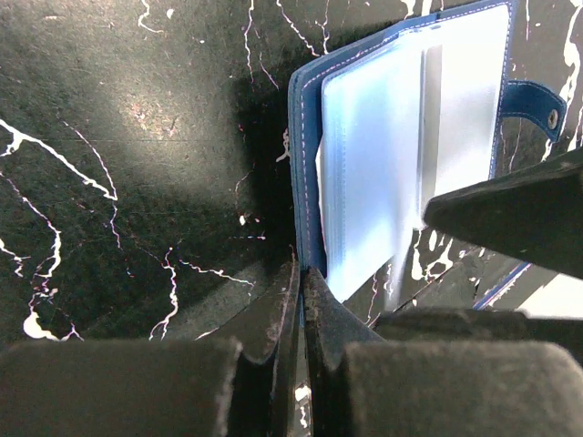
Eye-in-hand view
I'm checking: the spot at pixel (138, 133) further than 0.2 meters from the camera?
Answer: No.
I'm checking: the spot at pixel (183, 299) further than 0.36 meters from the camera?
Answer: No.
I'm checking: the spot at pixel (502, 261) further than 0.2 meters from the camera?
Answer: Yes.
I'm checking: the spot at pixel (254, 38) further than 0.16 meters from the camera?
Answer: No.
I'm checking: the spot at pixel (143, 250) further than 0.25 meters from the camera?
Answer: No.
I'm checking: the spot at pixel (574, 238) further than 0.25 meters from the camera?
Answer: No.
